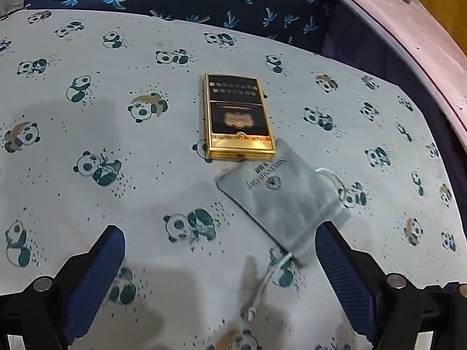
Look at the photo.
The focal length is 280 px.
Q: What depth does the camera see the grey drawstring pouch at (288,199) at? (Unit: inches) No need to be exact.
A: 9 in
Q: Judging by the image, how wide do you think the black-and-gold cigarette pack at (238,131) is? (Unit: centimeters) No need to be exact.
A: 6 cm
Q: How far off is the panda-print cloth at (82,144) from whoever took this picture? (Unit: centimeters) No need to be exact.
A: 20 cm
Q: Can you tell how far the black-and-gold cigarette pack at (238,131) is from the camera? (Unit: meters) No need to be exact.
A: 0.23 m
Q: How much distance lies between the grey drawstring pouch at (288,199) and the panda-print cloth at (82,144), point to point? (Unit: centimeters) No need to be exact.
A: 17 cm
